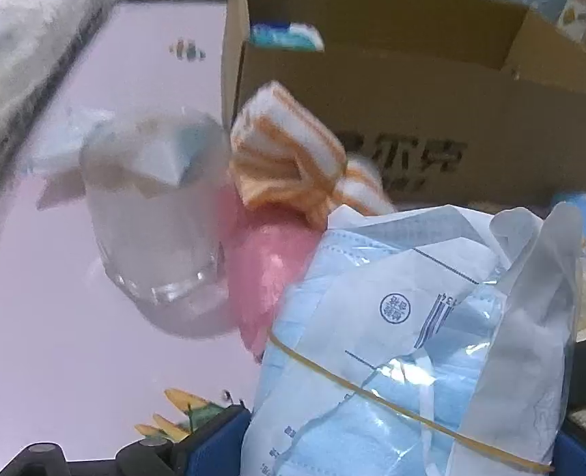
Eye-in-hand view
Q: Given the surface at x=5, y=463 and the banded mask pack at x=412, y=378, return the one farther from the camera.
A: The surface at x=5, y=463
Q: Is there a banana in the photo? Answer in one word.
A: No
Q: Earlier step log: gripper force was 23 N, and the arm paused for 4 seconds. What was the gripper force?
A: 23 N
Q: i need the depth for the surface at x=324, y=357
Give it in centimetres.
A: 12.0 centimeters
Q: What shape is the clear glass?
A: Roughly cylindrical
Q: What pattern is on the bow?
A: Orange and white stripes
